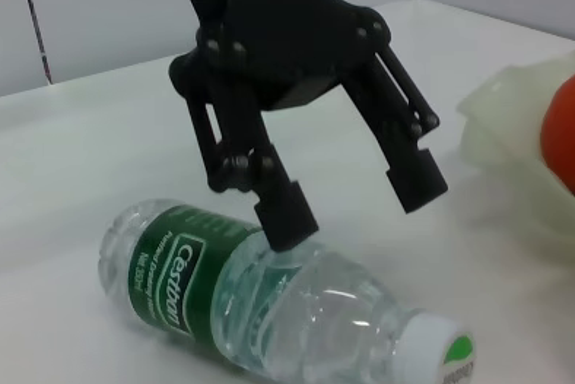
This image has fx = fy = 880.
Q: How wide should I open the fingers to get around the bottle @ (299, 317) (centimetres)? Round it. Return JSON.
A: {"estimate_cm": 6}
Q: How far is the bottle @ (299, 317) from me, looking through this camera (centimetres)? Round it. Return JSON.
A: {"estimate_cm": 34}
